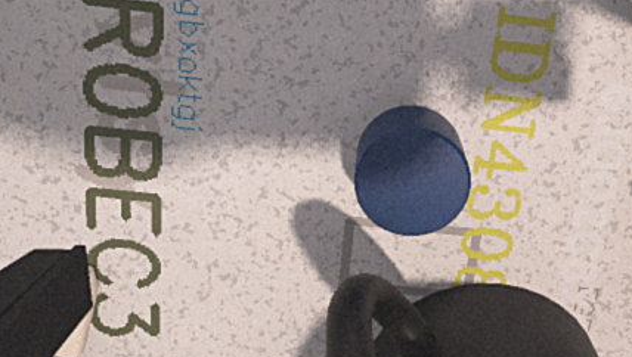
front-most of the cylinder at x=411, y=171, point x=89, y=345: The cylinder at x=411, y=171.
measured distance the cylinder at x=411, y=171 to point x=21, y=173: 108 mm.
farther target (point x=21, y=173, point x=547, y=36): Point x=21, y=173.
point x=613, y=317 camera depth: 204 mm.
